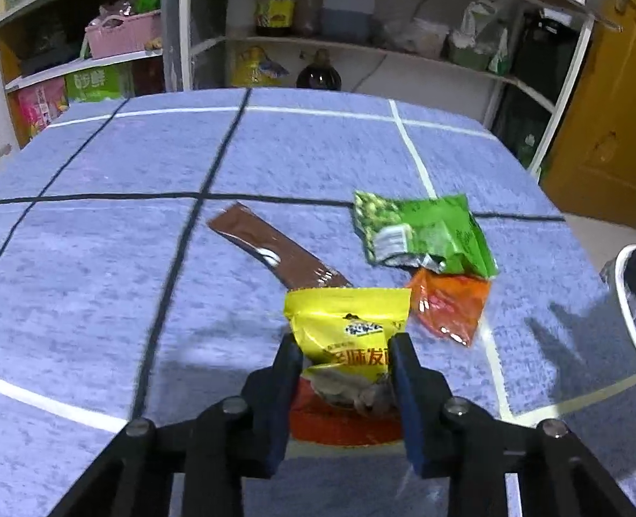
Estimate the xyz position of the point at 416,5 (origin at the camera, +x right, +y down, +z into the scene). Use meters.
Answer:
(0.318, -0.872, 0.852)

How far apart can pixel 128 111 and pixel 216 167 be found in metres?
0.192

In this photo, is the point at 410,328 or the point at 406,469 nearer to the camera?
the point at 406,469

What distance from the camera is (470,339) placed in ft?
0.500

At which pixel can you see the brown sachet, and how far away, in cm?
(276, 253), 17.5 cm

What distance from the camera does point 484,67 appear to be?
84.2 cm

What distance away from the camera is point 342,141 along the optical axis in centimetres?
28.2

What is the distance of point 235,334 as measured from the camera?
148 millimetres

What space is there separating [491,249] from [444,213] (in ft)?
0.180

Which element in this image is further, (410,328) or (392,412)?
(410,328)

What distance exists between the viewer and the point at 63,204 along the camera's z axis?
0.199 m

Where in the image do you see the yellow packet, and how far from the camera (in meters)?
[345, 326], 0.112 meters

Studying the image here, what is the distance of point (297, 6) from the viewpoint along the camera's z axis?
79.6 cm

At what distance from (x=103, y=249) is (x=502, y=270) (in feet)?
0.832

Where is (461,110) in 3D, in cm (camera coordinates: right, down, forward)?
(56.6, -59.6, 113.5)

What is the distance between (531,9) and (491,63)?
33.4 centimetres

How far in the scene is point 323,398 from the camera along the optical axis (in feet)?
0.331

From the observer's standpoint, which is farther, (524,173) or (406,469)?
(524,173)

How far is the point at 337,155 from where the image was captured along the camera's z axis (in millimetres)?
264
